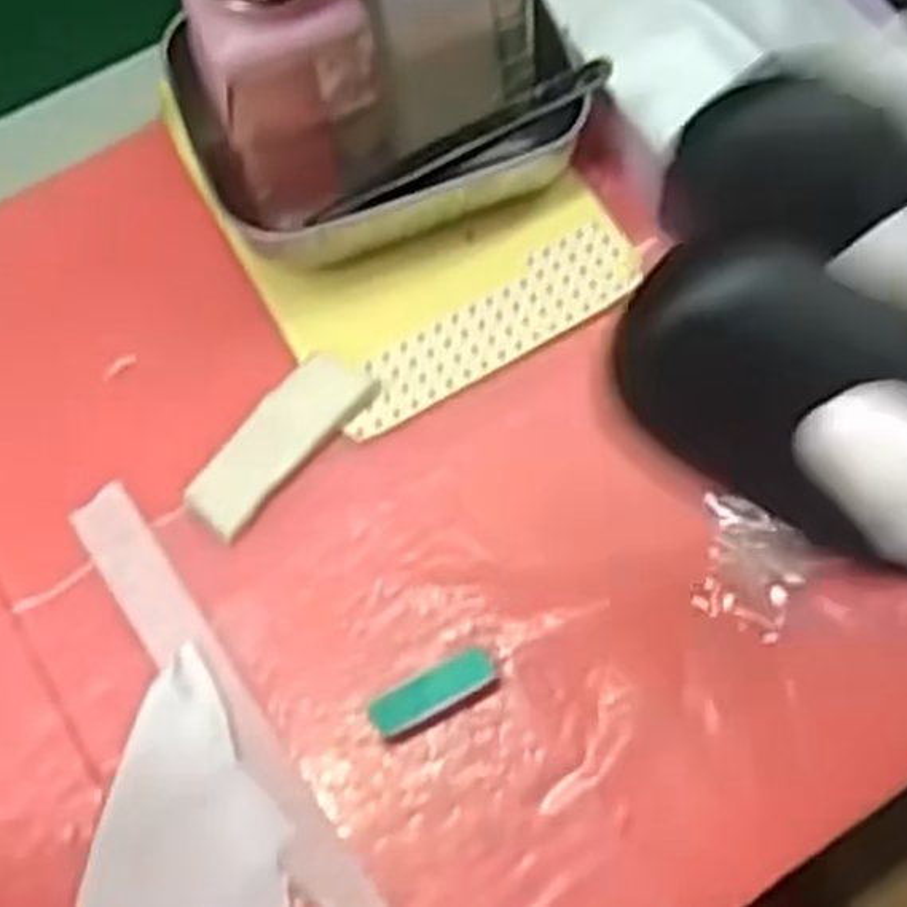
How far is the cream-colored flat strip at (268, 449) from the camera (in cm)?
42.0
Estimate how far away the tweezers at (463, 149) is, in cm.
42.9
